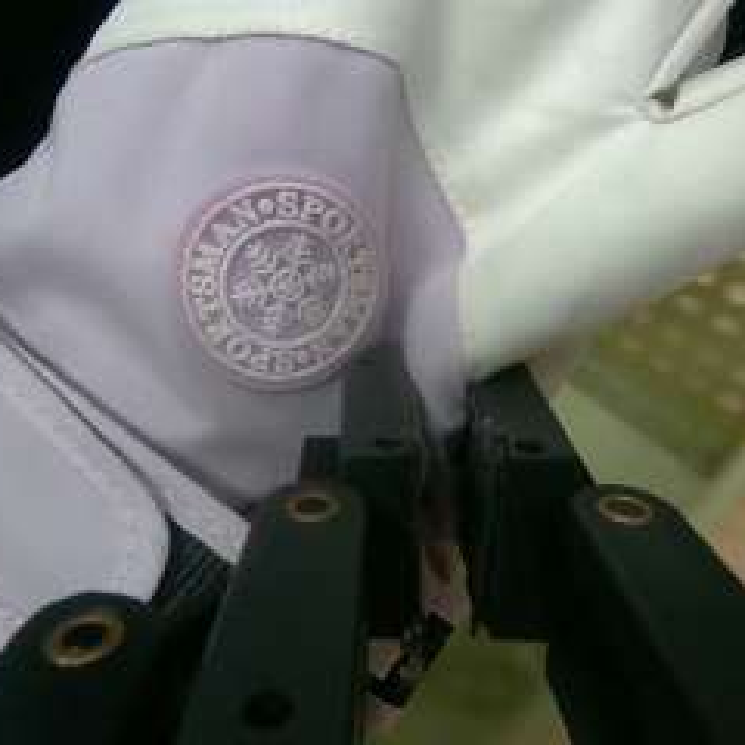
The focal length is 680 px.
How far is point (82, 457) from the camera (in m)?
0.087
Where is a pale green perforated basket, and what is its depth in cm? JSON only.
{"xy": [703, 377], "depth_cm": 27.0}
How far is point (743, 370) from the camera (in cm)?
25.4
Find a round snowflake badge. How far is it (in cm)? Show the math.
Location: (277, 277)
Edge pixels: (279, 181), (279, 386)
Size in the image = 386 - 181 = 205 px
Real size ≈ 2.8 cm
Depth = focal length × real size / size in the image = 680 × 2.8 / 205 = 9.3 cm
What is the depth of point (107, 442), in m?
0.091
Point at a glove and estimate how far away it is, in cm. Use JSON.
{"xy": [327, 178], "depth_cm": 8.9}
